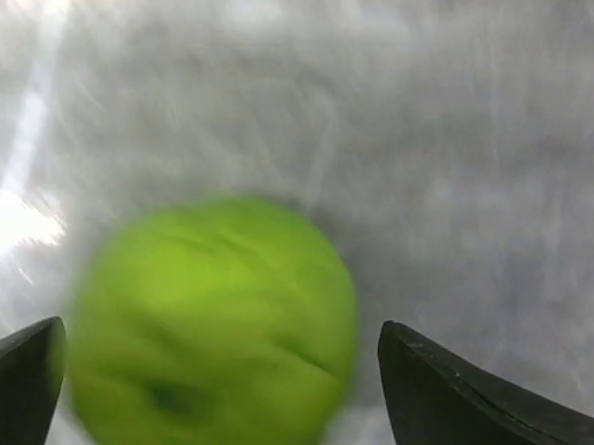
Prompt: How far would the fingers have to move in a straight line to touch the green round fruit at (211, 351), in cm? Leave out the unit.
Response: 1.6

